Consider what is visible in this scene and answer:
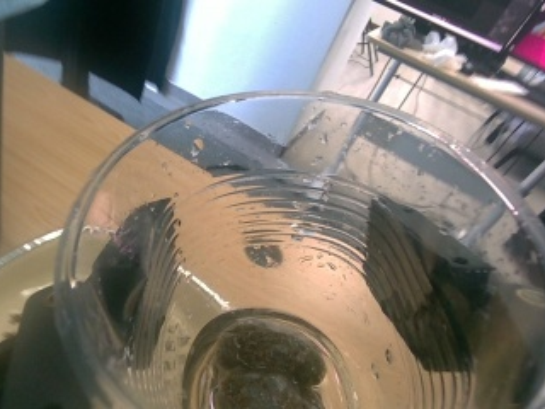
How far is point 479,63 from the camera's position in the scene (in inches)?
59.44

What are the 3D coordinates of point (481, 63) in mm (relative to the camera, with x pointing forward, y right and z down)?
(1519, 813, -551)

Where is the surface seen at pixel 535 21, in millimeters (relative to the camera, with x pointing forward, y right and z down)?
(1460, 972, -681)

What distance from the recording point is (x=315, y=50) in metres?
1.57

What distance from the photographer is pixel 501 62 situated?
153.5 cm

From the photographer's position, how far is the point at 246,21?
5.063ft

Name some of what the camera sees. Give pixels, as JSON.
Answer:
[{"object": "clear drinking glass", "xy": [305, 256]}]

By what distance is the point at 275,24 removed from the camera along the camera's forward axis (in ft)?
5.03

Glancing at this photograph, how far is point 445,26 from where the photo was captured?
4.888 feet

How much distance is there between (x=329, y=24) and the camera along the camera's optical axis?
59.13 inches

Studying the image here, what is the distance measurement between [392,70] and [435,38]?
0.23 m

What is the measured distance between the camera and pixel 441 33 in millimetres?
1505
